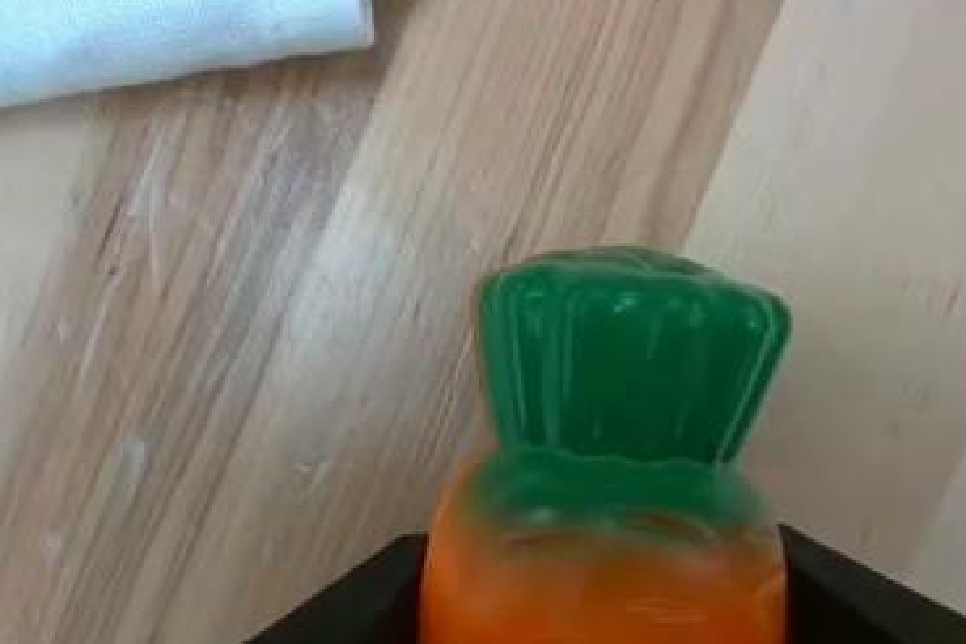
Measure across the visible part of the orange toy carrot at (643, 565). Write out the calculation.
Real span: about 3.7 cm
Endpoints: (427, 562), (783, 568)
Apparent span = sqrt((783 - 427)^2 + (568 - 562)^2) = 356 px
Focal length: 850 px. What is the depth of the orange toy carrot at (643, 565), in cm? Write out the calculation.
Depth = focal length * real span / apparent span = 850 * 3.7 / 356 = 8.8 cm
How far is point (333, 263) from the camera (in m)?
0.12
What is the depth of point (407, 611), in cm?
8.8
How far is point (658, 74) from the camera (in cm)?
11.2
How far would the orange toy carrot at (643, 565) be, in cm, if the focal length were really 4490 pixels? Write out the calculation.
Depth = focal length * real span / apparent span = 4490 * 3.7 / 356 = 46.7 cm
